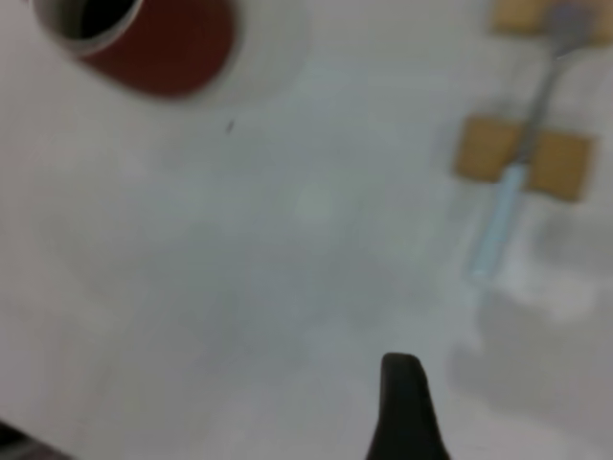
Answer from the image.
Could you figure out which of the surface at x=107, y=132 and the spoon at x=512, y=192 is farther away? The surface at x=107, y=132
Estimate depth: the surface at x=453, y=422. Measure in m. 0.329 m
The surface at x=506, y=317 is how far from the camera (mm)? 325 mm
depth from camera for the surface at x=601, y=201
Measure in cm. 31.5 cm
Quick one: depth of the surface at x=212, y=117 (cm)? 39.9 cm
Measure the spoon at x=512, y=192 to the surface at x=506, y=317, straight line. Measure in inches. 2.8 in
